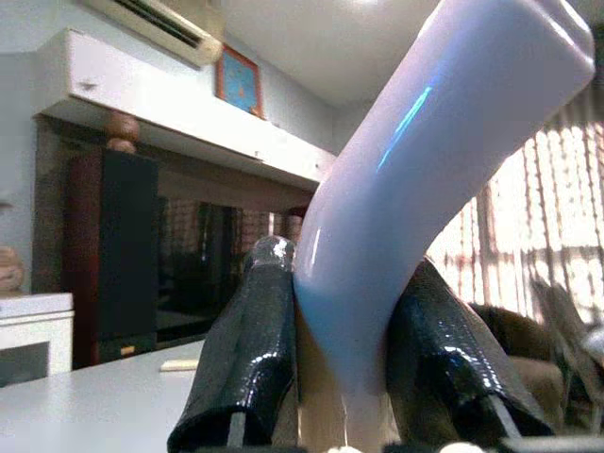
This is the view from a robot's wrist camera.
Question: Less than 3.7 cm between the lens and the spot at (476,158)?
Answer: No

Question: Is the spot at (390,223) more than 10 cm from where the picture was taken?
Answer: No

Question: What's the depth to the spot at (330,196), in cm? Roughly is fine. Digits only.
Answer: 7

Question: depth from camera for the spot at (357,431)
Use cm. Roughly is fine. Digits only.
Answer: 7

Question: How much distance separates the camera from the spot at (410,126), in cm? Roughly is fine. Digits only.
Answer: 6

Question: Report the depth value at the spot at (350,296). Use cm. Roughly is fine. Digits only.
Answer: 7

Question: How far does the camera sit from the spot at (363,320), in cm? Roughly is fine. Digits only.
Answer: 7

